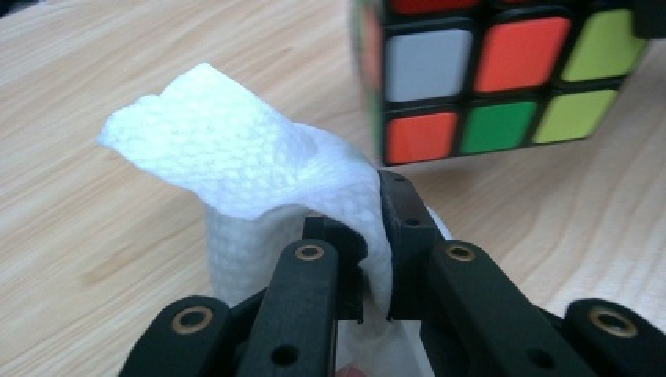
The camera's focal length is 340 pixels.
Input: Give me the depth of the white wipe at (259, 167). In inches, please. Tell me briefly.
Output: 3.6 inches or so.
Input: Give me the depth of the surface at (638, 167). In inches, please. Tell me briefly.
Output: 5.4 inches or so.
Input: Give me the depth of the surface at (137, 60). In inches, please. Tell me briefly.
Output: 8.1 inches or so.
